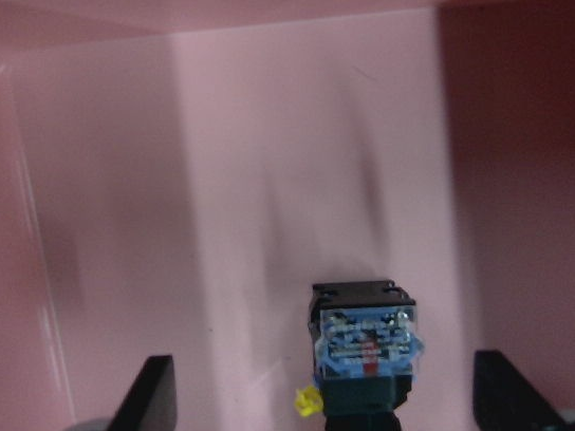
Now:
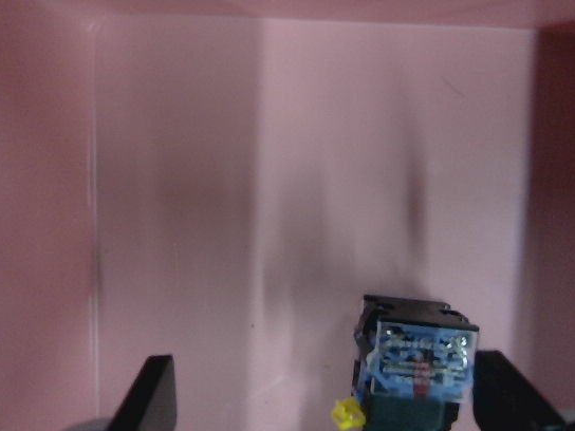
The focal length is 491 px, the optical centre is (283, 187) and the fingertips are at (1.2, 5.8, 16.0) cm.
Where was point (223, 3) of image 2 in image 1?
[126, 27]
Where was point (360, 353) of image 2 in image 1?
[313, 341]
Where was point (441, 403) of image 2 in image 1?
[391, 377]
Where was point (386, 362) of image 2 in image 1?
[333, 347]
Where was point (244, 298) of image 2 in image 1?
[199, 304]
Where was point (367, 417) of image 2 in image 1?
[324, 401]
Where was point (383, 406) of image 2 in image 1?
[337, 388]
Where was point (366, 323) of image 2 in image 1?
[312, 313]
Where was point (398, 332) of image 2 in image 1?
[341, 317]
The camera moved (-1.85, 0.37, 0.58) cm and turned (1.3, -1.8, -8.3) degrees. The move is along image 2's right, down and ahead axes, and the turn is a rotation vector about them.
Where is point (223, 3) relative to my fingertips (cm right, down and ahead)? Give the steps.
Same point in image 1: (126, 27)
Lens distortion: small
Corrected for the turn = (126, 27) rotated by (-1.3, 1.8, 8.3) degrees = (167, 21)
Disparity in x = 167 − 223 = -56 px
Pixels from centre = 167 − 283 = -116 px
Depth = (focal length × move right − pixels from centre × move ahead) / disparity = (491 × (-1.85) − (-116) × 0.58) / (-56) = (-908.35 − (-67.28)) / (-56) = -841.07 / (-56) = 15.0 cm
Right of the camera = (x − centre x) × depth / focal length = (223 − 283) × 15.0 / 491 = -1.8 cm
Down from the camera = (y − centre y) × depth / focal length = (3 − 187) × 15.0 / 491 = -5.6 cm
Offset = (right, down, depth) − fingertips = (-1.8, -5.6, 15.0) − (1.2, 5.8, 16.0) = (-3.0, -11.4, -1.0) cm
Between the fingers? no
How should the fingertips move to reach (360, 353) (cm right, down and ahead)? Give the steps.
Same point in image 1: (313, 341)
Lens distortion: small
Corrected for the turn = (313, 341) rotated by (-1.3, 1.8, 8.3) degrees = (305, 357)
Disparity in x = 305 − 360 = -55 px
Pixels from centre = 305 − 283 = 22 px
Depth = (focal length × move right − pixels from centre × move ahead) / disparity = (491 × (-1.85) − 22 × 0.58) / (-55) = (-908.35 − 12.76) / (-55) = -921.11 / (-55) = 16.7 cm
Right of the camera = (x − centre x) × depth / focal length = (360 − 283) × 16.7 / 491 = 2.6 cm
Down from the camera = (y − centre y) × depth / focal length = (353 − 187) × 16.7 / 491 = 5.6 cm
Offset = (right, down, depth) − fingertips = (2.6, 5.6, 16.7) − (1.2, 5.8, 16.0) = (1.4, -0.2, 0.7) cm
Between the fingers? maybe
